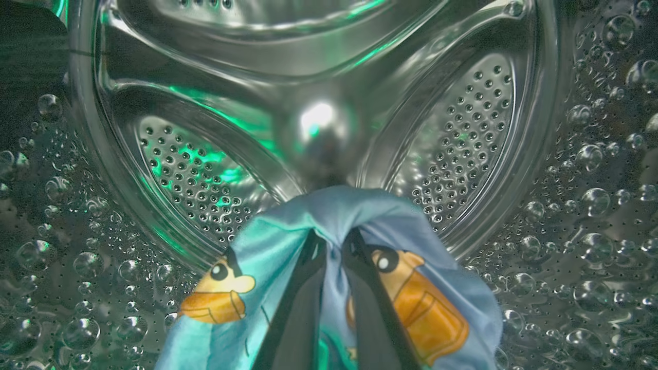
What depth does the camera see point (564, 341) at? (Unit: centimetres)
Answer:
20.5 centimetres or so.
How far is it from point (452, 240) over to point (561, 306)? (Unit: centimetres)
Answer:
Roughly 13.8 centimetres.
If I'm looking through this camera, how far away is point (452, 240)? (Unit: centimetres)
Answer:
34.9 centimetres, roughly.
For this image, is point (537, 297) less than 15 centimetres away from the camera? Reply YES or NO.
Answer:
NO
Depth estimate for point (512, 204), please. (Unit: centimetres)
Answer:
29.9 centimetres, roughly.
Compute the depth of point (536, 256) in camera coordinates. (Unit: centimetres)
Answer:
Its depth is about 25.5 centimetres.
